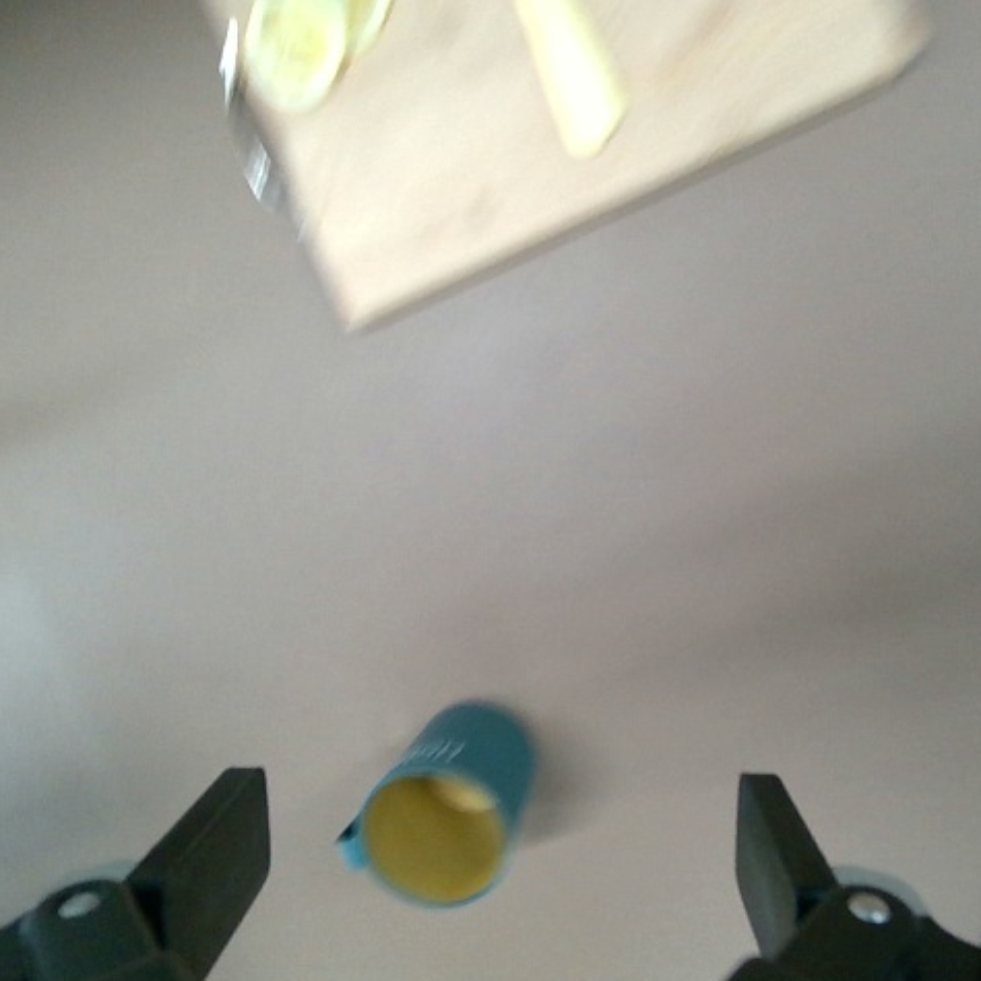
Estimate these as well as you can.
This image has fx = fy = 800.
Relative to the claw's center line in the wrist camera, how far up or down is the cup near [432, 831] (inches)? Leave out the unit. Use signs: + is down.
+6.5
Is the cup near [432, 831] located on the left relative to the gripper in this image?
yes
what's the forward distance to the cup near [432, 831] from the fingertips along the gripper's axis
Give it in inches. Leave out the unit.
11.0
